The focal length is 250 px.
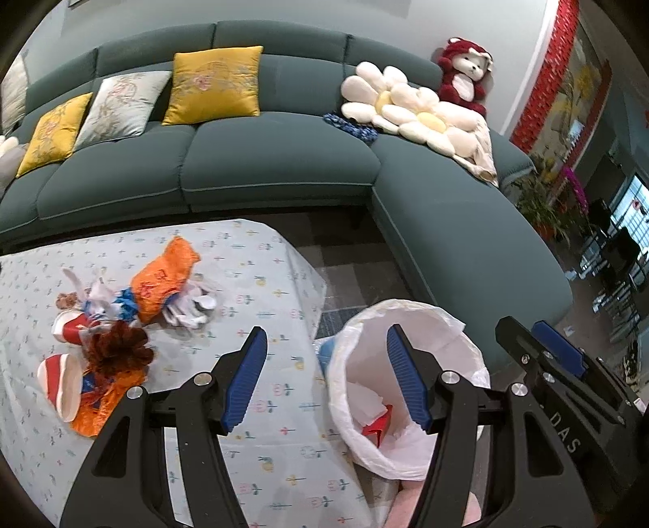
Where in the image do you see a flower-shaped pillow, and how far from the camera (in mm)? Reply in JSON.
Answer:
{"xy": [410, 110], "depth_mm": 1103}

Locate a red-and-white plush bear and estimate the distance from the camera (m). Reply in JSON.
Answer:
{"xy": [463, 73], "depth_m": 1.137}

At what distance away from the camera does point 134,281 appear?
0.286m

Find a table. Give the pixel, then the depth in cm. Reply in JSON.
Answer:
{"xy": [252, 260], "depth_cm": 39.1}

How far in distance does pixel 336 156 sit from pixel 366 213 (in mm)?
482

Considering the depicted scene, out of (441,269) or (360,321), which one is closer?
(360,321)

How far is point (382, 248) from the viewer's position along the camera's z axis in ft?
3.731

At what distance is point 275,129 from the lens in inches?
32.97

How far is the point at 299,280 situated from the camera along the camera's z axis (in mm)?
480

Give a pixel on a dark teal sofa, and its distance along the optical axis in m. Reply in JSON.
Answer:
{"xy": [280, 163], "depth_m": 0.757}

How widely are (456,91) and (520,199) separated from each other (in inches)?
33.71

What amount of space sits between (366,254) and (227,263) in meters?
0.791

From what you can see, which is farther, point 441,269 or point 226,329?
point 441,269

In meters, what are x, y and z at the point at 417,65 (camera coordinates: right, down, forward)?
(0.568, -1.225, 1.105)

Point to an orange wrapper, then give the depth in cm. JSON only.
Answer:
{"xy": [166, 280], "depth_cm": 29.1}

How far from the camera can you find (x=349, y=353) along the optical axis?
281 millimetres

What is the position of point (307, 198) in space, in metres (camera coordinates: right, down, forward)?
(-0.064, -0.235, 0.888)

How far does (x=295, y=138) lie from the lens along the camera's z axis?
822 millimetres

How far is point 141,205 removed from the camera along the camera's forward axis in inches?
25.74

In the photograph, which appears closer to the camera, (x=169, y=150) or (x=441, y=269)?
(x=441, y=269)

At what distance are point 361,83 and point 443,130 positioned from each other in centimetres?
48.9

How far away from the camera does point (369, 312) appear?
0.334m
